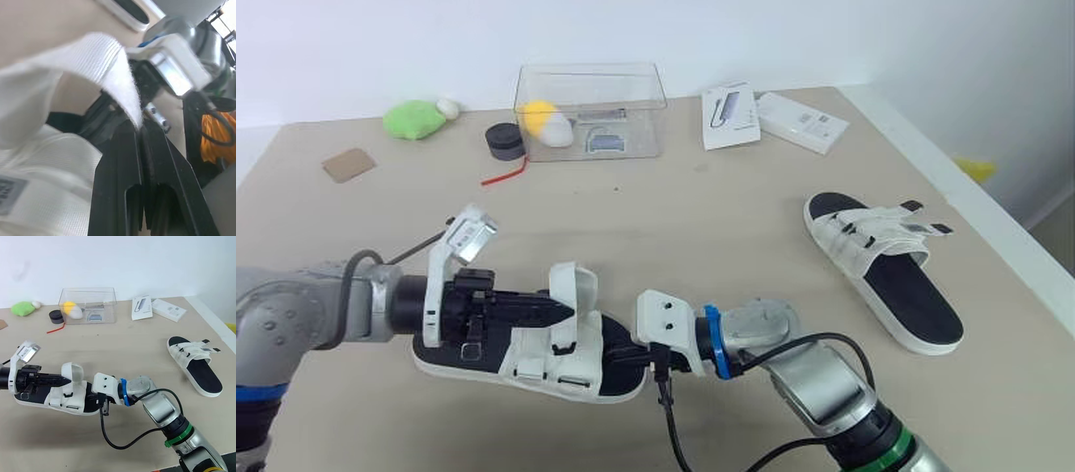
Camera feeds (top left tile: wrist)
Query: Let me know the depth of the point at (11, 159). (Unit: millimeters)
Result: 128 mm
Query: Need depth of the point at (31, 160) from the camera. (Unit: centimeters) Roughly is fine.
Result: 13 cm
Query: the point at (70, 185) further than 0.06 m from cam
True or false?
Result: true
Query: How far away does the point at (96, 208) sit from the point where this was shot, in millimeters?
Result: 54 mm
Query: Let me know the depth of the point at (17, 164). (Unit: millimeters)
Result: 127 mm
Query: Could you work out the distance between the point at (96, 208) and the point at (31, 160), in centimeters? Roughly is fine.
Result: 9 cm
